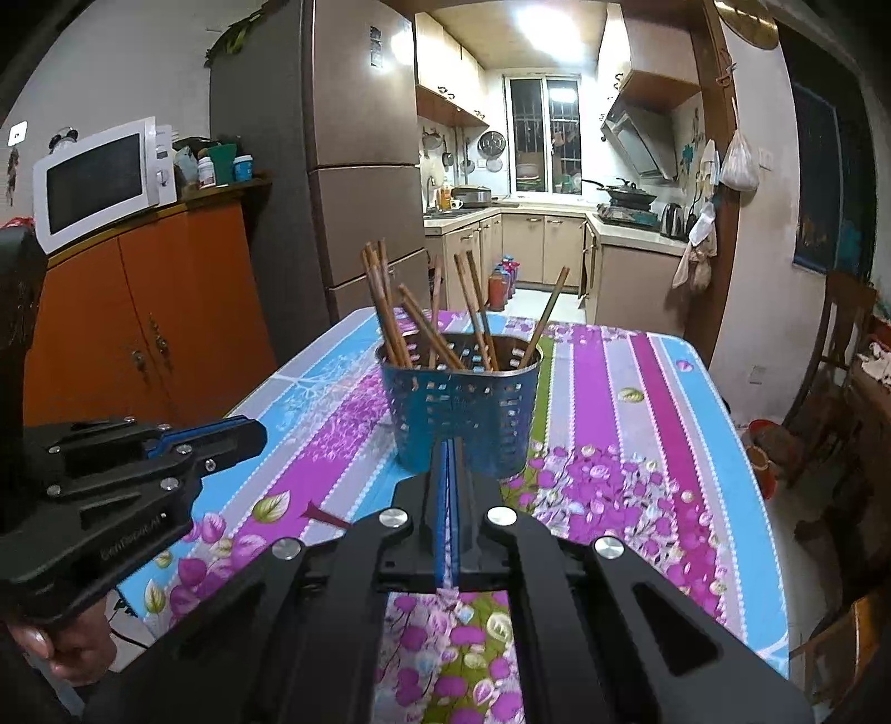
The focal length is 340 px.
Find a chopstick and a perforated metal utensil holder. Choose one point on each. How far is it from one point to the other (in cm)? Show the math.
Chopstick: at (478, 333), depth ≈ 33.7 cm
Perforated metal utensil holder: at (484, 408), depth ≈ 30.3 cm
Difference in the image plane ≈ 7.1 cm
Depth difference = 33.7 - 30.3 = 3.4 cm
Straight-line distance = sqrt(difference in the image plane^2 + depth difference^2) = sqrt(7.1^2 + 3.4^2) = 7.9 cm
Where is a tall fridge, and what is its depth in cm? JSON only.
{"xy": [317, 94], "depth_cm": 64.6}
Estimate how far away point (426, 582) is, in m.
0.066
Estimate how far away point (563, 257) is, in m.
2.899
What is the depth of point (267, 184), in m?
0.828
